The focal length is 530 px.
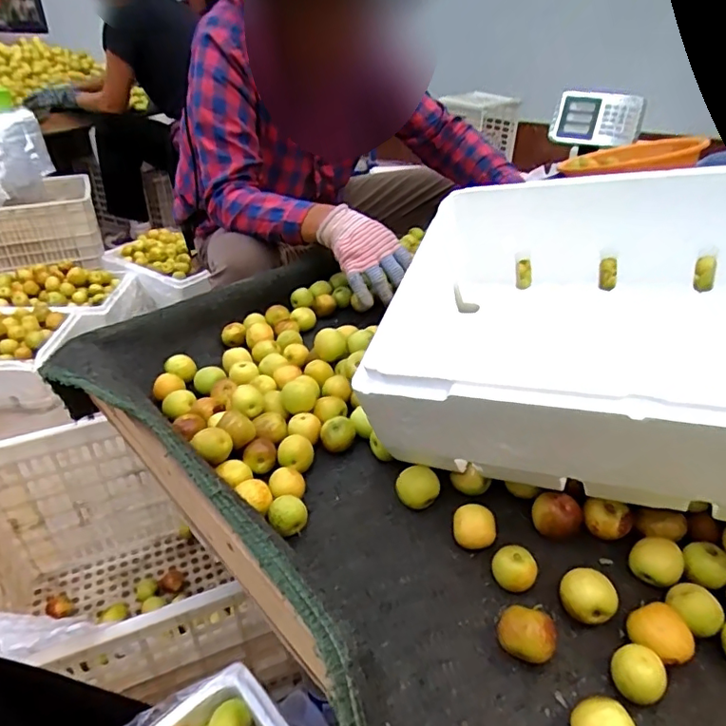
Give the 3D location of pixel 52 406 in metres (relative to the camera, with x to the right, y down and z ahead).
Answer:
(-0.708, 0.099, 1.211)

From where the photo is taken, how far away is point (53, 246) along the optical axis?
174.8 cm

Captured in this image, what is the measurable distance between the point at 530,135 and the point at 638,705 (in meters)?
2.263

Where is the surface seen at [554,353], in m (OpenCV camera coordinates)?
(0.202, -0.011, 0.560)

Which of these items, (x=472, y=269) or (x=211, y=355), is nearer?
(x=472, y=269)

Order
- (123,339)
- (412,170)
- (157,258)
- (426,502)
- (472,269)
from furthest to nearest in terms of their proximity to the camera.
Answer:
(157,258), (412,170), (123,339), (472,269), (426,502)

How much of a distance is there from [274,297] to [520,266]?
343 mm

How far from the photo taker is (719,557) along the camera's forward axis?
380 millimetres

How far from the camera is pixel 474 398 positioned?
346 millimetres

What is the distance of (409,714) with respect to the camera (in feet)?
1.068

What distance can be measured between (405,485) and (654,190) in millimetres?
327

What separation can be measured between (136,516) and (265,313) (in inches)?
17.03

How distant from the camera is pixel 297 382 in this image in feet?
1.782

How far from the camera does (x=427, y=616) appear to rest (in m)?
0.375

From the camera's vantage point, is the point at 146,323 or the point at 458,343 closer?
the point at 458,343

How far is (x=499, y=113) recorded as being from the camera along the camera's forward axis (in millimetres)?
2084

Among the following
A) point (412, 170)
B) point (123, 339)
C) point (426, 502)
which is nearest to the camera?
point (426, 502)

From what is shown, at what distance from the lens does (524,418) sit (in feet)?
1.117

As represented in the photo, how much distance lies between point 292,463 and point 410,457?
0.359ft

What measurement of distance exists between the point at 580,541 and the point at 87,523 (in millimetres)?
740

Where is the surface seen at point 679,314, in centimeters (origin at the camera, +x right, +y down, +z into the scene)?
(29.6, -4.6, 49.5)

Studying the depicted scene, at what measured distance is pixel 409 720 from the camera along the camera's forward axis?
0.323 meters
